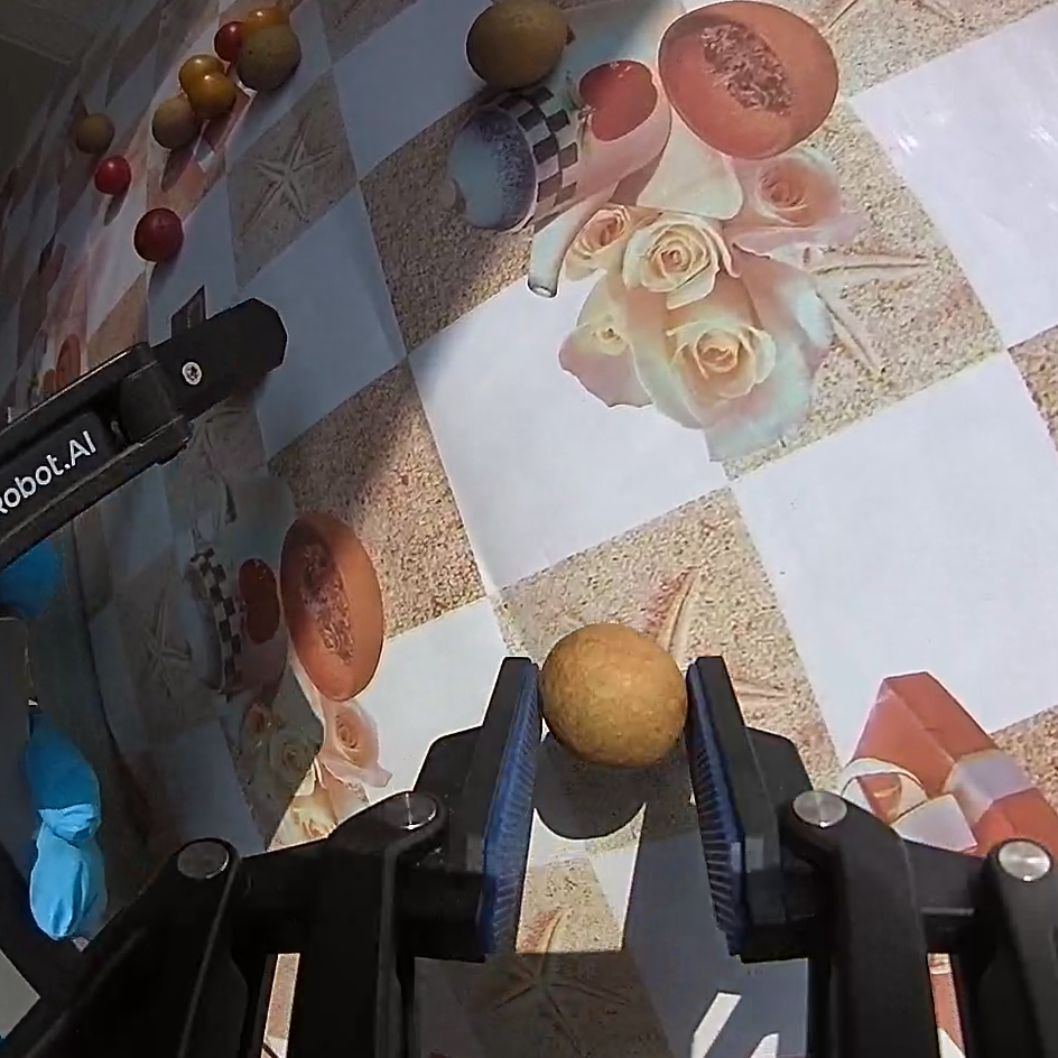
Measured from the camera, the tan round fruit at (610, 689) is 10.7 centimetres away.
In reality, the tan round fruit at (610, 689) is 2.4 centimetres wide.
